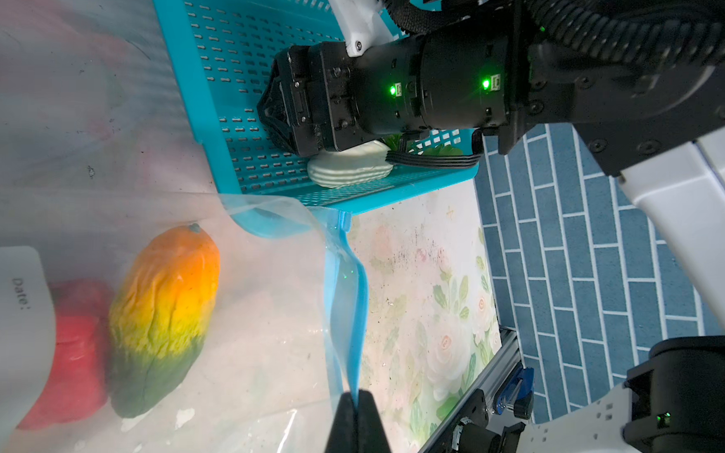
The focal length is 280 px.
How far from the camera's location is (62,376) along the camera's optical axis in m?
0.146

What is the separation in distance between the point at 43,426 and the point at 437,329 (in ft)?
1.520

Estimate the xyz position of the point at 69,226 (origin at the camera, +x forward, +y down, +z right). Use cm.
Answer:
(19.0, 0.0, -20.7)

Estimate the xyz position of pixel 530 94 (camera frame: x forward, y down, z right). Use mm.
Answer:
(142, -60, 82)

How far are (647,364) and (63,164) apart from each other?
1.635ft

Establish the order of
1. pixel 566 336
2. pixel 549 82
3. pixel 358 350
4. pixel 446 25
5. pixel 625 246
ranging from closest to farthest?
pixel 358 350, pixel 549 82, pixel 446 25, pixel 625 246, pixel 566 336

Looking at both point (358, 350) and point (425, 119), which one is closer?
point (358, 350)

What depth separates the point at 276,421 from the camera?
10.69 inches

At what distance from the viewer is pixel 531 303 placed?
663mm

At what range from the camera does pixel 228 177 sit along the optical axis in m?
0.174

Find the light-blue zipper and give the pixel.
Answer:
(345, 281)

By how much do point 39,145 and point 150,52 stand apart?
0.108 metres

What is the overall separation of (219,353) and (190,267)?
10.7cm

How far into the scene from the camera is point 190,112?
162mm

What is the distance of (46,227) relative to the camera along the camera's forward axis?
7.18 inches

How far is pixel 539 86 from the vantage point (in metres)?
0.138

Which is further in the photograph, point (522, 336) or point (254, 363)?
point (522, 336)

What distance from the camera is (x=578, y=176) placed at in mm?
559
